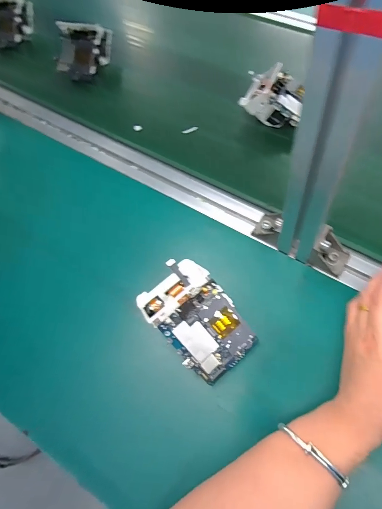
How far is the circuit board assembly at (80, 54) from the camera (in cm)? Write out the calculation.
Edge pixels: (83, 22), (83, 81)
Physical size ≈ 10.0 cm
Apparent size = 81 - 22 = 59 px
Focal length ≈ 310 px
Distance = focal length * physical size / apparent size = 310 * 10.0 / 59 = 52.5 cm
